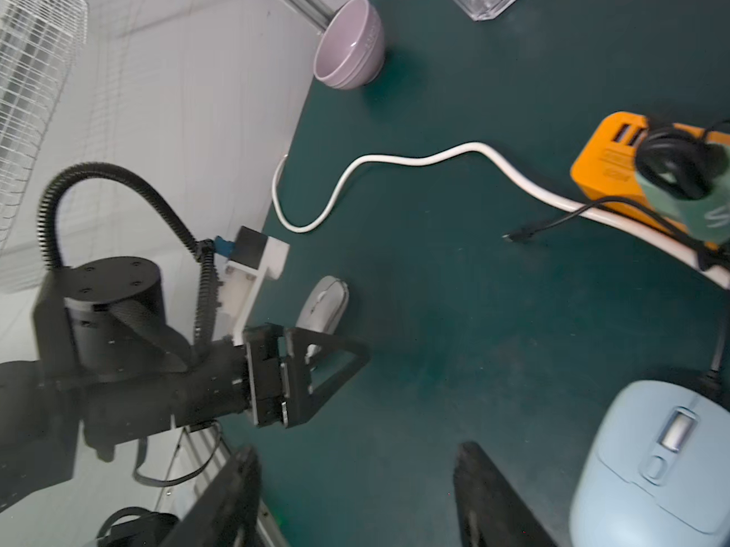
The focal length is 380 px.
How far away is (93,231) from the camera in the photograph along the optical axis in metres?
0.552

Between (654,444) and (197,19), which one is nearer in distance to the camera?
(654,444)

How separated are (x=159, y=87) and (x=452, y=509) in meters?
0.653

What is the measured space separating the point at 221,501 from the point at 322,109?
637 millimetres

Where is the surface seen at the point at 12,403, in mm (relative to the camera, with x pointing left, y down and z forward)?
(206, 71, 214)

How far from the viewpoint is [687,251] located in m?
0.223

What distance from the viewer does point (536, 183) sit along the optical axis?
31.7 cm

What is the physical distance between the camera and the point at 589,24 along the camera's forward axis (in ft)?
1.049

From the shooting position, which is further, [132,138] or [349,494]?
[132,138]

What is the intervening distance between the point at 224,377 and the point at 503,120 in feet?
1.052

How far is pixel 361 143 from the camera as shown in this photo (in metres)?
0.517

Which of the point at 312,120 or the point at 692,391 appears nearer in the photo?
the point at 692,391

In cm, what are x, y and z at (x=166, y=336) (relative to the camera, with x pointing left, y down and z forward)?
(12.9, 3.7, 24.0)

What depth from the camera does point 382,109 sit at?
504mm

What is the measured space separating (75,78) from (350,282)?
0.486m

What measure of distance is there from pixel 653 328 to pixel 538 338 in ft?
0.219

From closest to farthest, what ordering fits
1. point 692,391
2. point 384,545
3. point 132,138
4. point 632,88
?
point 692,391 < point 632,88 < point 384,545 < point 132,138

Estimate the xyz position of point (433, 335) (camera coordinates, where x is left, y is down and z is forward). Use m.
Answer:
(-0.062, 0.051, 0.346)

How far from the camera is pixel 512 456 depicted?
0.897ft

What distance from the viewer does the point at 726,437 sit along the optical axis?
185 mm

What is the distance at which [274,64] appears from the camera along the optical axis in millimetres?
675

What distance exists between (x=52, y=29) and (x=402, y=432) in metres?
0.640

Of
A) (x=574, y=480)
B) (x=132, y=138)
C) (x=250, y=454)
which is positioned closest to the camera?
(x=250, y=454)
